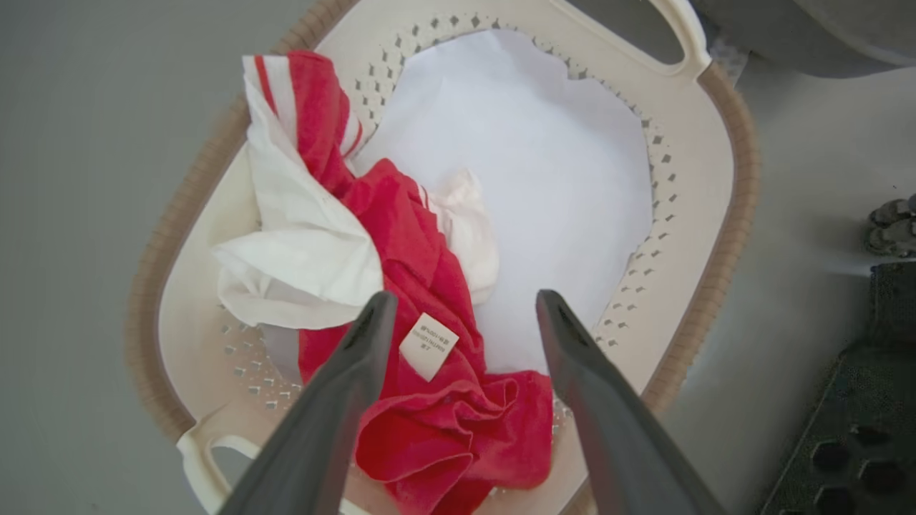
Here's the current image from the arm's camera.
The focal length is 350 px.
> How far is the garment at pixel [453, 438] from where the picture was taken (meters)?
0.175 meters
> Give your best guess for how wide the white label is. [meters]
0.026 meters
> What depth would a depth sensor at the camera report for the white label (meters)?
0.202 meters
